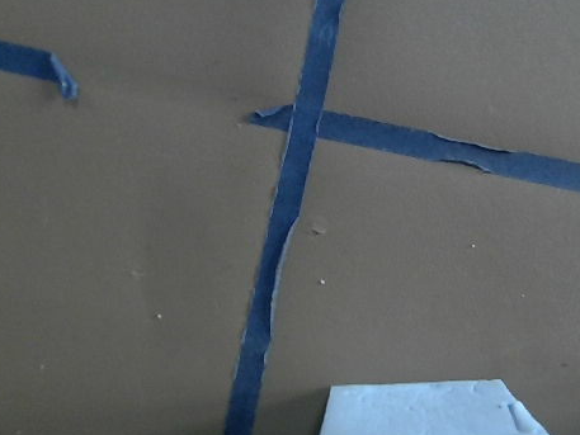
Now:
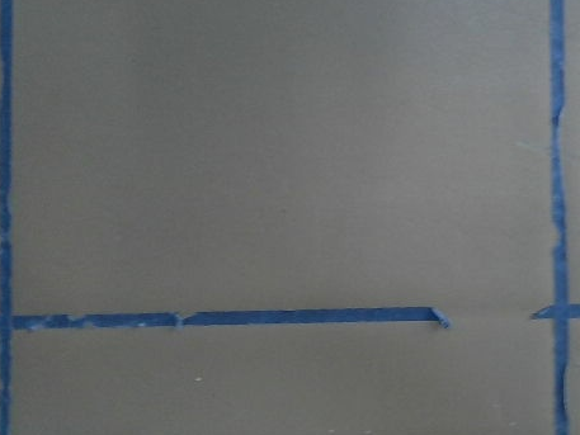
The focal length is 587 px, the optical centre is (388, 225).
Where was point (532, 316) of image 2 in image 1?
[249, 117]
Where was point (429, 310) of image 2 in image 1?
[45, 57]
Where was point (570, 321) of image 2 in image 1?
[318, 143]
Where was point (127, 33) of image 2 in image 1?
out of view
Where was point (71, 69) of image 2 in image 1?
out of view
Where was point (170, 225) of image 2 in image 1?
out of view
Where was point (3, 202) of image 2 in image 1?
out of view
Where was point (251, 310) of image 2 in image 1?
out of view
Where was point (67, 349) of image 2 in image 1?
out of view
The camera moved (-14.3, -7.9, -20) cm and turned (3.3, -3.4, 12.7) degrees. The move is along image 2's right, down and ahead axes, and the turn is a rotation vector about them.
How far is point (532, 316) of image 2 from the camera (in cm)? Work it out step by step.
Same point in image 1: (249, 117)
Lens distortion: small
Corrected for the turn = (249, 117) rotated by (-3.3, 3.4, -12.7) degrees = (270, 181)
Parallax in x = 270 - 532 = -262 px
Pixels from centre = 270 - 388 = -118 px
Depth = (focal length * move right - pixels from centre * move ahead) / parallax = (587 * (-14.3) - (-118) * (-20)) / (-262) = (-8394.1 - 2360) / (-262) = -10754.1 / (-262) = 41.0 cm
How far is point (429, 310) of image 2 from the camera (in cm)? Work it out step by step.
Same point in image 1: (45, 57)
Lens distortion: small
Corrected for the turn = (45, 57) rotated by (-3.3, 3.4, -12.7) degrees = (70, 169)
Parallax in x = 70 - 429 = -359 px
Pixels from centre = 70 - 388 = -318 px
Depth = (focal length * move right - pixels from centre * move ahead) / parallax = (587 * (-14.3) - (-318) * (-20)) / (-359) = (-8394.1 - 6360) / (-359) = -14754.1 / (-359) = 41.1 cm
